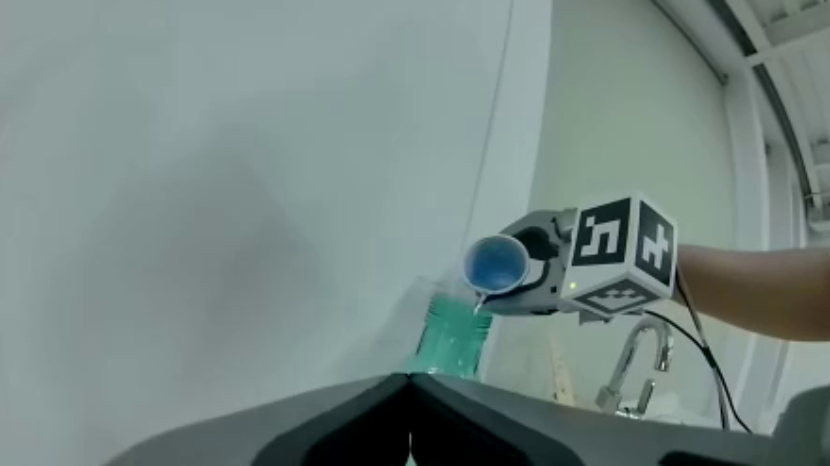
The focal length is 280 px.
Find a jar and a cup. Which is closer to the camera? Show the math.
Jar: at (453, 331), depth ≈ 25.2 cm
Cup: at (498, 266), depth ≈ 31.6 cm
Compare the depths: 25.2 < 31.6
Answer: jar
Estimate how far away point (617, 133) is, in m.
0.713
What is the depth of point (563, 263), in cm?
25.6
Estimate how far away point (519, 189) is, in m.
0.427
